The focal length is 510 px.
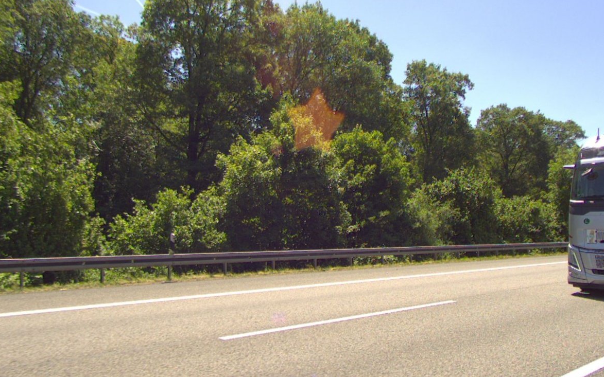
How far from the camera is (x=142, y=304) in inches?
367

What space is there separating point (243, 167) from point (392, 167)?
1033 cm

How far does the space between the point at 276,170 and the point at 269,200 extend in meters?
3.31

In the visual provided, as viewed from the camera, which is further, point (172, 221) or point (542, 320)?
point (172, 221)

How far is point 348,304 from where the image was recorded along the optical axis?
965cm

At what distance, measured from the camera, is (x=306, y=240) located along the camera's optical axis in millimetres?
23977

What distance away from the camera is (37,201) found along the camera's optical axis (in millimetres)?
15042

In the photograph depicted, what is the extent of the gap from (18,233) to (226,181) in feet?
40.9

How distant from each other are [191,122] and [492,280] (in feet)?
87.7

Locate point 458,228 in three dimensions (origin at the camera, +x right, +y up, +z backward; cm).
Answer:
(959, -242, -3204)

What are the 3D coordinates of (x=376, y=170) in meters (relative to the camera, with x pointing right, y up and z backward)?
(4.08, 0.92, -28.60)

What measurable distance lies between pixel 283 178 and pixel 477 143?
173 ft

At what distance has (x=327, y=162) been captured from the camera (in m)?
23.9

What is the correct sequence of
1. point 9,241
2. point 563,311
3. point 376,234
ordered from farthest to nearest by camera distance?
1. point 376,234
2. point 9,241
3. point 563,311

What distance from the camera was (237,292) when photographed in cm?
1130

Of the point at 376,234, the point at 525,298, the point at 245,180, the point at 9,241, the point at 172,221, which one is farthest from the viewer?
the point at 376,234

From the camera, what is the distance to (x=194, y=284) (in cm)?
1279

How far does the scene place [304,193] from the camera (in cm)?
2642

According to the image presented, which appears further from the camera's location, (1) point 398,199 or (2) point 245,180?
(1) point 398,199

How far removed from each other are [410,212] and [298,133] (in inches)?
356

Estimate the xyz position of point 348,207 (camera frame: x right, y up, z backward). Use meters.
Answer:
(2.48, -0.98, -27.53)

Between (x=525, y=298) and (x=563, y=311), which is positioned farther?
(x=525, y=298)

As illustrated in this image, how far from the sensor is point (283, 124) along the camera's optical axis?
23.6m
